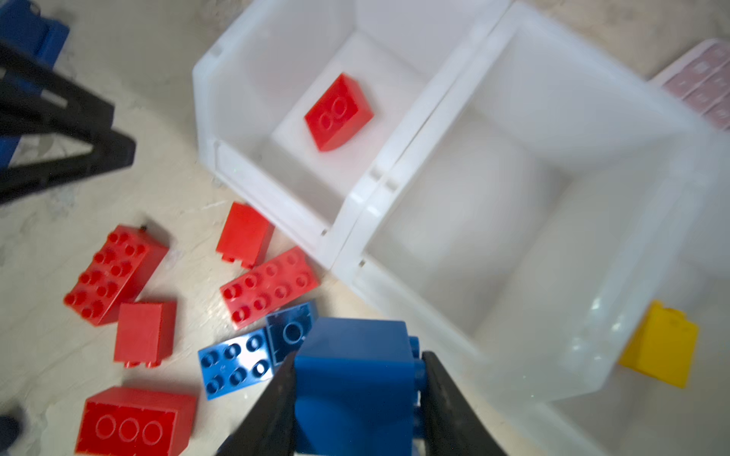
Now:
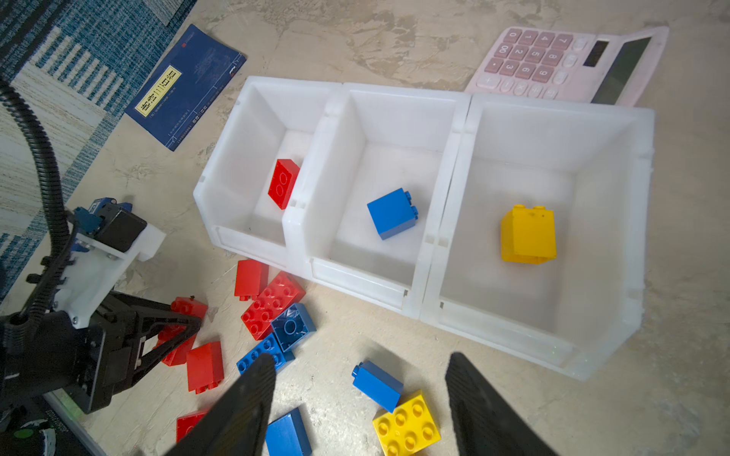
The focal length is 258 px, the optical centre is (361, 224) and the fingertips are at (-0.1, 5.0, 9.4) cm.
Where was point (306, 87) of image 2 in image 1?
out of view
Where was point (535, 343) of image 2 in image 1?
out of view
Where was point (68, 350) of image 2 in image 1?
out of view
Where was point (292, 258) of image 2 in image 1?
[332, 246]
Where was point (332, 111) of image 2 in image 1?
[483, 43]
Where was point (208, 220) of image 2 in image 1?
[205, 124]
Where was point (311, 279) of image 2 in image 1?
[346, 282]
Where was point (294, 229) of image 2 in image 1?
[364, 216]
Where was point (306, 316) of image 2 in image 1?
[315, 319]
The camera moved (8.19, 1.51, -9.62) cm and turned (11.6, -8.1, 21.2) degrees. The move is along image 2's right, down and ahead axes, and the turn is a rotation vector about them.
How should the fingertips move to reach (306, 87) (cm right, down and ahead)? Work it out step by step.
Same point in image 1: out of view, so can't triangulate
Depth: about 26.7 cm
Right of the camera: about -5.7 cm
Down from the camera: about -13.3 cm
Offset = (right, down, depth) - fingertips = (-5.7, -13.3, 26.7) - (-0.1, 5.0, 9.4) = (-5.6, -18.3, 17.3) cm
Between the fingers? no
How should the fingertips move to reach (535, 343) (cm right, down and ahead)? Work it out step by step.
Same point in image 1: out of view, so can't triangulate
Depth: about 18.8 cm
Right of the camera: about 12.8 cm
Down from the camera: about 8.2 cm
Offset = (right, down, depth) - fingertips = (12.8, 8.2, 18.8) - (-0.1, 5.0, 9.4) = (12.9, 3.2, 9.4) cm
Between the fingers? no
